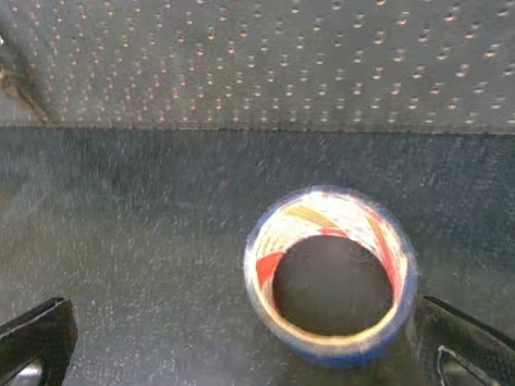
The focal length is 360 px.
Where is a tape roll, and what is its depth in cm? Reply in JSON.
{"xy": [322, 210], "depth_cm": 22.2}
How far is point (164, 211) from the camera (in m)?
0.300
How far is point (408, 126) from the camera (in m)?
0.270
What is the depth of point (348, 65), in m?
0.246
